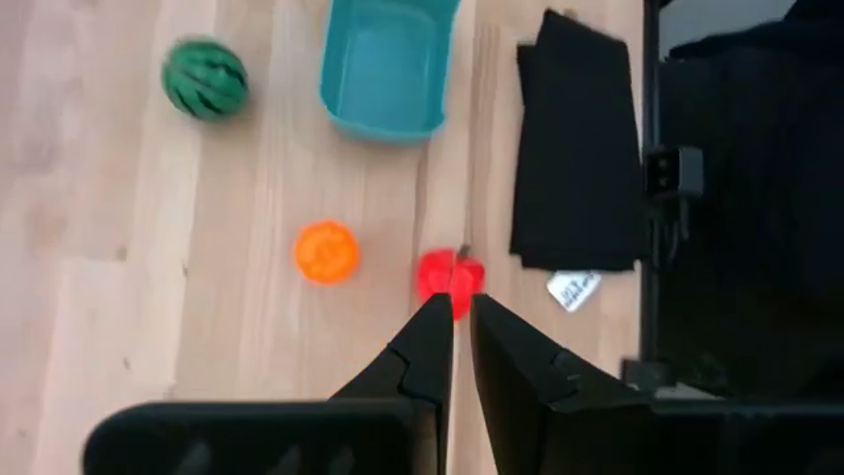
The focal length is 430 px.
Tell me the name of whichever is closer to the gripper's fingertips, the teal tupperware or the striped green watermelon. The striped green watermelon
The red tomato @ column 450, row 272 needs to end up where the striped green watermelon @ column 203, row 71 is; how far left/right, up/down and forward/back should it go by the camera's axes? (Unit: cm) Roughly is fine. Left 18 centimetres, up 15 centimetres, back 3 centimetres
